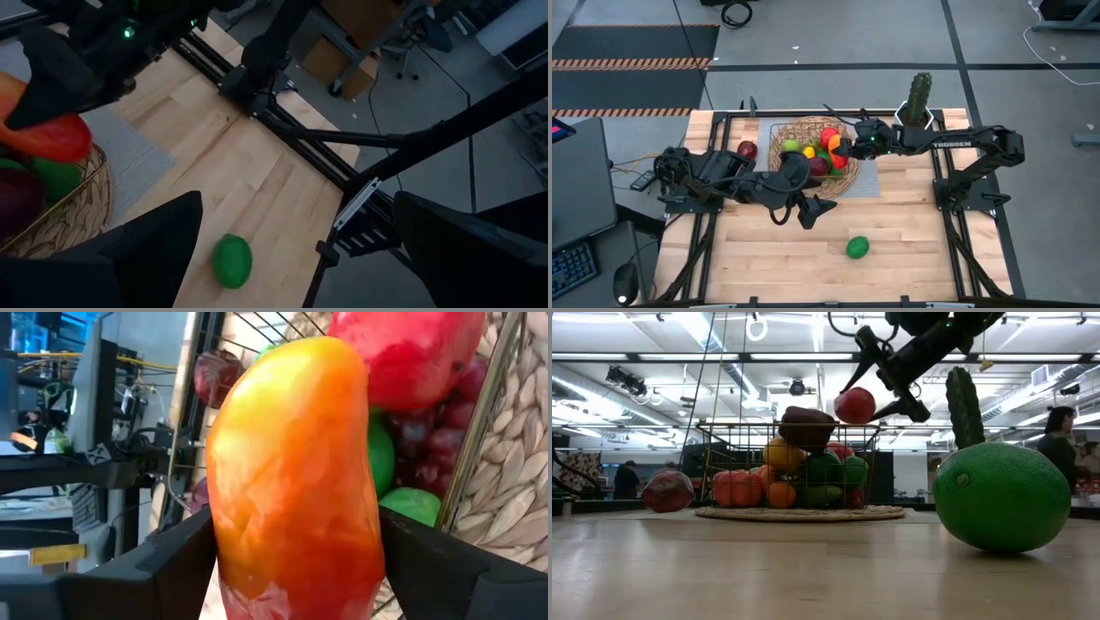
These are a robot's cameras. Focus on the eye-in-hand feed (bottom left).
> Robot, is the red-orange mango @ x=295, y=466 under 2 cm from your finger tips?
no
